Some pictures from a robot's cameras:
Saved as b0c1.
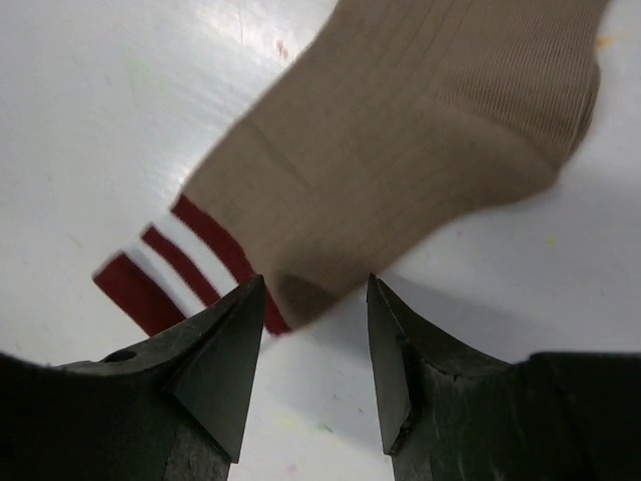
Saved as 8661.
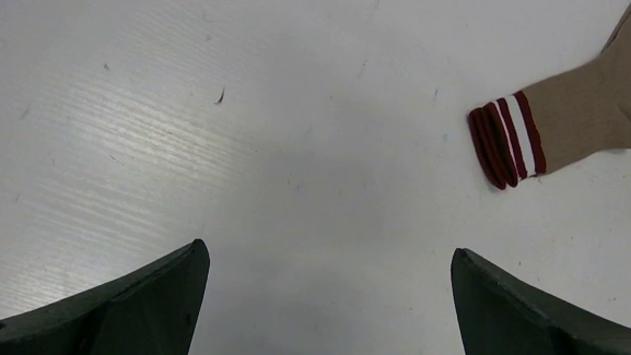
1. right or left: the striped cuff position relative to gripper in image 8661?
Right
